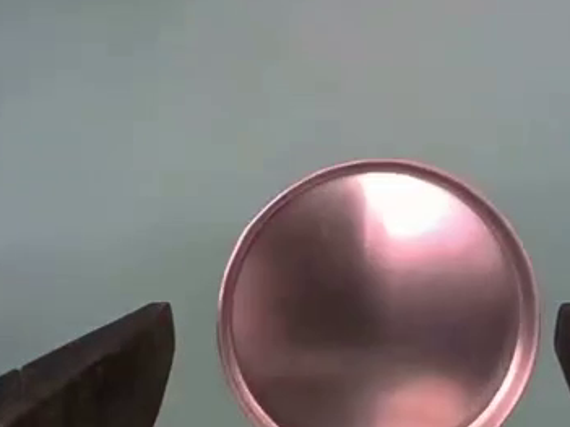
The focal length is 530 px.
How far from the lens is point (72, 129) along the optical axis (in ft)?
0.686

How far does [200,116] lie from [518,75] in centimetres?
13.0

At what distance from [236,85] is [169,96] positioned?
0.086 feet

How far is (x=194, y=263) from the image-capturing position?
0.208 m

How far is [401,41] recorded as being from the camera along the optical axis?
0.212 m

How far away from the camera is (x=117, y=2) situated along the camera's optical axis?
21.0 centimetres

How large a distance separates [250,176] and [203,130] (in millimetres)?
25

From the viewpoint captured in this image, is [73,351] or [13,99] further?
[13,99]

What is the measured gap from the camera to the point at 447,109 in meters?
0.212

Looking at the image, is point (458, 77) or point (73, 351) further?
point (458, 77)

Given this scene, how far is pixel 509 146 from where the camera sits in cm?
21.2

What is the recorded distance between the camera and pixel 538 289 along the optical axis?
0.210 metres

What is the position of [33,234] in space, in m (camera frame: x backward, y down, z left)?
(-0.208, 0.008, 0.096)

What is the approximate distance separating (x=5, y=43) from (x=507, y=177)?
0.670 feet

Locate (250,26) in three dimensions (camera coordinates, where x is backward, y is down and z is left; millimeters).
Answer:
(-211, -73, 13)

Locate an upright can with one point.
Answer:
(379, 319)

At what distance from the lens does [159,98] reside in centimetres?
21.0

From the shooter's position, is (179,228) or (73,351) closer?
(73,351)
